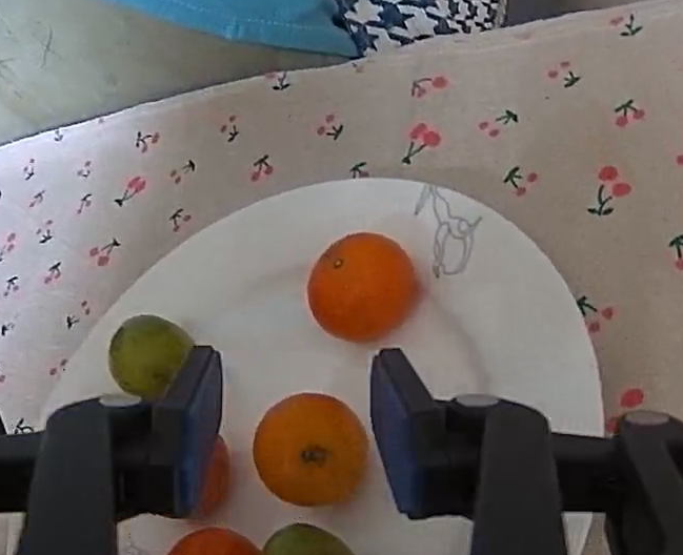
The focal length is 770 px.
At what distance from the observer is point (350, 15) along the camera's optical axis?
1.259 ft

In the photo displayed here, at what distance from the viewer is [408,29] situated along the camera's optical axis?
1.327 ft

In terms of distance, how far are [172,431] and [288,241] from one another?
7.15 inches

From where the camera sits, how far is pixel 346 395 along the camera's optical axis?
0.239 m

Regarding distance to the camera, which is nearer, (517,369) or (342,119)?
(517,369)

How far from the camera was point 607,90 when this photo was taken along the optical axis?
0.851ft

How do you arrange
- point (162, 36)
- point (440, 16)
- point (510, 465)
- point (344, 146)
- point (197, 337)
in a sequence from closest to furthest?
point (510, 465) < point (197, 337) < point (344, 146) < point (162, 36) < point (440, 16)

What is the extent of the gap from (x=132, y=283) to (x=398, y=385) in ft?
0.765

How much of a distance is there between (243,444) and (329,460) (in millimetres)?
45

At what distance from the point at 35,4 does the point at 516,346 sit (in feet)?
0.910

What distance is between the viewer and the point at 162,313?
29.2 centimetres

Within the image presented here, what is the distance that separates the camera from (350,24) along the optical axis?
38.3cm

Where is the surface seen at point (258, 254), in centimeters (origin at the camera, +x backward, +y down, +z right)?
(-28.4, -0.8, -3.0)

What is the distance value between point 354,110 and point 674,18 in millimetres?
134

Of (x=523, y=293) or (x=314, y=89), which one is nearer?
(x=523, y=293)

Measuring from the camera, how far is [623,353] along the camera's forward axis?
207 millimetres

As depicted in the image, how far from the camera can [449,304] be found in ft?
0.766

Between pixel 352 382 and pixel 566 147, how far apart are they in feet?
0.347

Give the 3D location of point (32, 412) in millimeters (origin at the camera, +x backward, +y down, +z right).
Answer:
(-312, 60, -130)

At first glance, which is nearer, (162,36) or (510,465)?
(510,465)

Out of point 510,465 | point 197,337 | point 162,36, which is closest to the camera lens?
point 510,465

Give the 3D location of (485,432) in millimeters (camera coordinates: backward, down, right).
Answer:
(-94, 19, 18)

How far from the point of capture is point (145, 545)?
241mm
